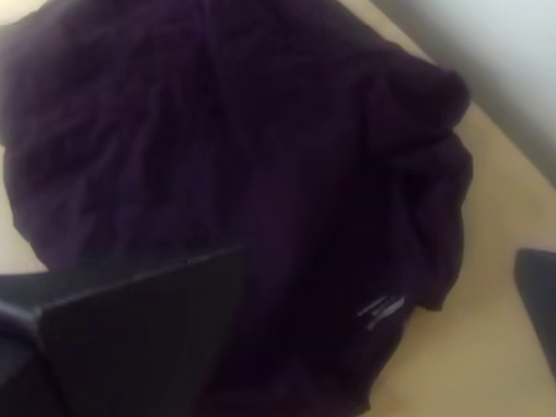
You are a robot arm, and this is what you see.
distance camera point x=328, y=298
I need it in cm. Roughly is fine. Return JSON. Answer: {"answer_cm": 37}
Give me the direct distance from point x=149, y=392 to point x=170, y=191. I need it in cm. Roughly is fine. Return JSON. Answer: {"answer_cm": 32}
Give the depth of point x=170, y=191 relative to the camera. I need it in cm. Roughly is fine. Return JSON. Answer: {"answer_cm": 38}
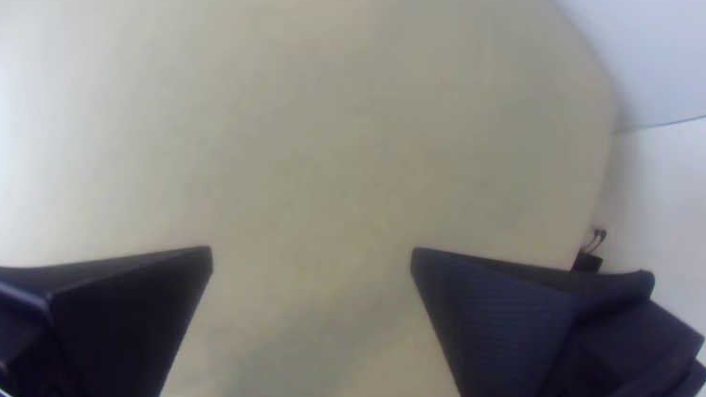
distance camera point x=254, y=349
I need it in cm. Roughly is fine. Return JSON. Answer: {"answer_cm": 25}
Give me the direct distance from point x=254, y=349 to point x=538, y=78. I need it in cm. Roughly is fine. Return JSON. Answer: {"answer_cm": 42}
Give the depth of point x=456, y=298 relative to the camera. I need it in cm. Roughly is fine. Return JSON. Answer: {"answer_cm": 9}
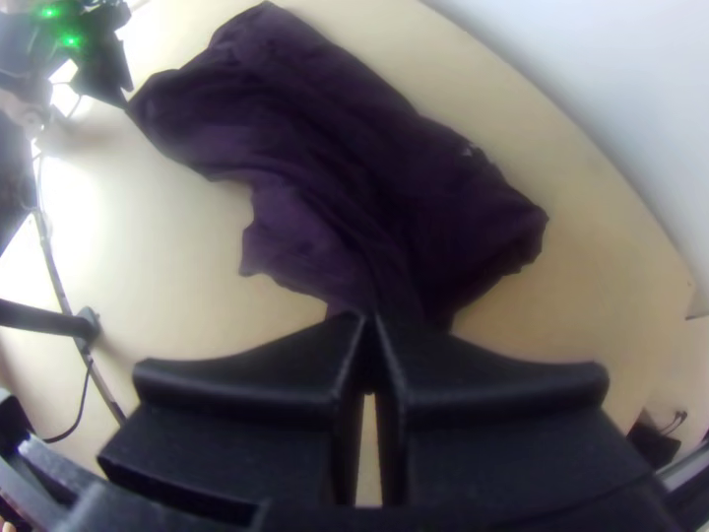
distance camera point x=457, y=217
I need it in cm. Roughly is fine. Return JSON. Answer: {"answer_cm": 32}
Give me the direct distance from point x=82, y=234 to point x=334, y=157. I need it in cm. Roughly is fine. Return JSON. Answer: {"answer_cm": 38}
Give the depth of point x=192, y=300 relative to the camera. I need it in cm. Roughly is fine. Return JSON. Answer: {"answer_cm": 35}
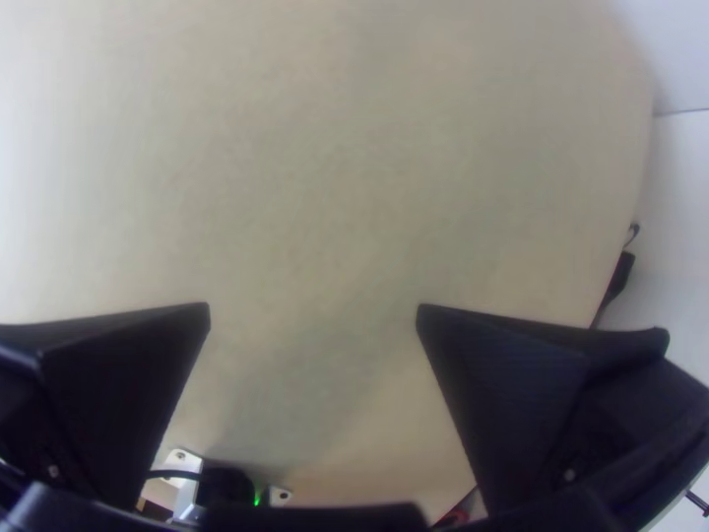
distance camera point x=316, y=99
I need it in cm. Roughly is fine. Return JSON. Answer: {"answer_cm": 20}
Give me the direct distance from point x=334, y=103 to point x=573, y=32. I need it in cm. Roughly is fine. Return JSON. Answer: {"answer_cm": 28}
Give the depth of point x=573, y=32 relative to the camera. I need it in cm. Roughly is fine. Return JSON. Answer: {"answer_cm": 23}
